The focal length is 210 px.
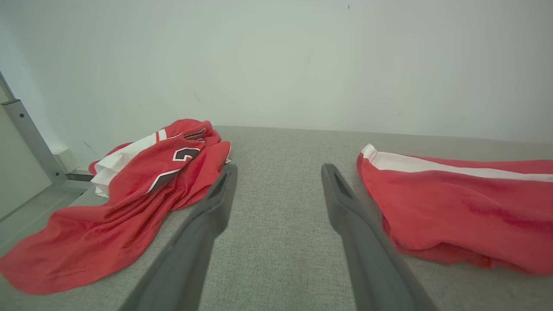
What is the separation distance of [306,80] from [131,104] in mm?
563

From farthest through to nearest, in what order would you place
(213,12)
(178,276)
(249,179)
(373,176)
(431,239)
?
(213,12) > (249,179) > (373,176) > (431,239) > (178,276)

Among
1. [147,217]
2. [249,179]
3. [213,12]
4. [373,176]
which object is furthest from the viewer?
[213,12]

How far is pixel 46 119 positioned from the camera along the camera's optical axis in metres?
0.733

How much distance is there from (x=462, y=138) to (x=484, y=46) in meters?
0.281

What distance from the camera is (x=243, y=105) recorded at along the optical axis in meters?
0.632

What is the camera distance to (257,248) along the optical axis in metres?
0.210

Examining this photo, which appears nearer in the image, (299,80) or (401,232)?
(401,232)

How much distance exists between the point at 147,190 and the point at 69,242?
0.291 feet

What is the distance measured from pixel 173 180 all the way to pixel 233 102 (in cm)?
43.5

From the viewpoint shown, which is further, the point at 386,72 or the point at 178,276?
the point at 386,72

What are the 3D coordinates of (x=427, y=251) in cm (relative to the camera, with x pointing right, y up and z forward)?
(13.7, -7.9, 18.8)

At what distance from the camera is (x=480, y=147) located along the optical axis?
1.253 feet

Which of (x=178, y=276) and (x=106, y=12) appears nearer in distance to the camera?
(x=178, y=276)

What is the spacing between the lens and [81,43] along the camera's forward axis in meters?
0.585

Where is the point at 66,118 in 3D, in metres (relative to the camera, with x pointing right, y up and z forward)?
(-0.766, 0.172, 0.720)

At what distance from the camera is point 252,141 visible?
1.334ft

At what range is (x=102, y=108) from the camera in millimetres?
687

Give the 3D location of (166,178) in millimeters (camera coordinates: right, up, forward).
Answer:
(-127, -14, 237)

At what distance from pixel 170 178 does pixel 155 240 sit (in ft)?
0.227

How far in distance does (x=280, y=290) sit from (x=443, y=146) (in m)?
0.397

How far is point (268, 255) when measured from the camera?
0.670 ft

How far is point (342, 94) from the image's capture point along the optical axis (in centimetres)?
58.6
